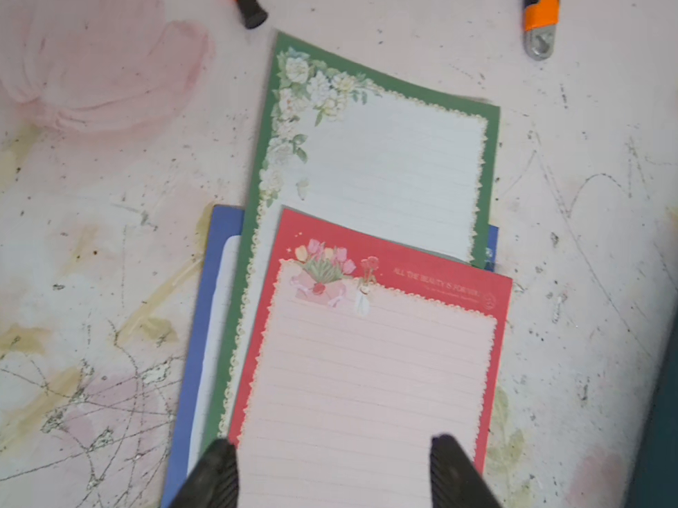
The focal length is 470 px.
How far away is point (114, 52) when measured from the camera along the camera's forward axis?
0.250 m

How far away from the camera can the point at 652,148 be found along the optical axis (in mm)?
406

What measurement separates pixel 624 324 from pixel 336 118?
0.284 metres

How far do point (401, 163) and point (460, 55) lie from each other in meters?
0.095

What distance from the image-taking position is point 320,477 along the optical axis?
289mm

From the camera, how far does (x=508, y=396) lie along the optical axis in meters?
0.344

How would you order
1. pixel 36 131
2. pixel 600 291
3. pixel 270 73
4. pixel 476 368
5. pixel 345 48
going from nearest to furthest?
1. pixel 36 131
2. pixel 270 73
3. pixel 345 48
4. pixel 476 368
5. pixel 600 291

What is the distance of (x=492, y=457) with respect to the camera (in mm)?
337

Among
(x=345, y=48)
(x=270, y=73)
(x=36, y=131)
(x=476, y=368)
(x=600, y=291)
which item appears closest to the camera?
(x=36, y=131)

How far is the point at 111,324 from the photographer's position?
251 mm

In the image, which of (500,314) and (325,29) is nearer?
(325,29)

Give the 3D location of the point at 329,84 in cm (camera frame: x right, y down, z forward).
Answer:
(-0.6, -10.5, 29.5)

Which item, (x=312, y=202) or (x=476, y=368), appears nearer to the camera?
(x=312, y=202)

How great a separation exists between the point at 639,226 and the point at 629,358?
10.2 cm

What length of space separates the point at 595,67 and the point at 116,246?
0.391 metres

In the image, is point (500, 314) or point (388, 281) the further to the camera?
point (500, 314)

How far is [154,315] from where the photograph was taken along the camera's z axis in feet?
0.846

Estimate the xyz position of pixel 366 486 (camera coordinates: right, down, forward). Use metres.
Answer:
(0.017, 0.130, 0.299)

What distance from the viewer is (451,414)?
12.55 inches

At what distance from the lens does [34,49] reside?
23.6cm

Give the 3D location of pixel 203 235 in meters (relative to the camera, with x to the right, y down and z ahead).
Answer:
(-0.078, -0.011, 0.267)

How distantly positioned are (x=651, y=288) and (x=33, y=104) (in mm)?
464

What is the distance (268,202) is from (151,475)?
15.0cm
